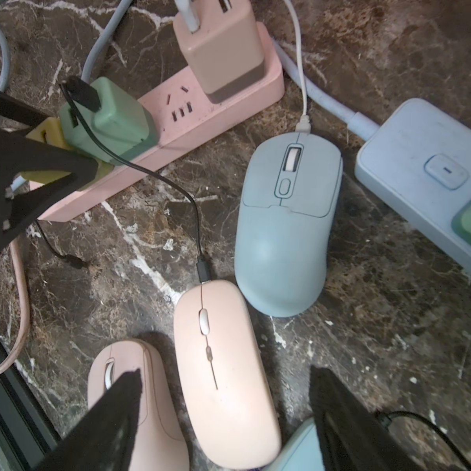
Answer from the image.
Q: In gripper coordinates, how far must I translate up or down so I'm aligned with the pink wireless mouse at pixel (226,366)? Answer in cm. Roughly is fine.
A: It's 5 cm down.
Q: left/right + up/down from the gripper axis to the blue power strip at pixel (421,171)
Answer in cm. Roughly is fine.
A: Move 10 cm right and 5 cm up.
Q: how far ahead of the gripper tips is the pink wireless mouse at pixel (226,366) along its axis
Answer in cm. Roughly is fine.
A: 5 cm more.
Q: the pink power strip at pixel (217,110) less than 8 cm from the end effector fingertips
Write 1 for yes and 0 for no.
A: 0
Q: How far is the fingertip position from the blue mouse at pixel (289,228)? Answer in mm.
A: 82 mm, roughly.
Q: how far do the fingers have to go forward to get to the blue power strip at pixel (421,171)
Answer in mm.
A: Close to 72 mm.
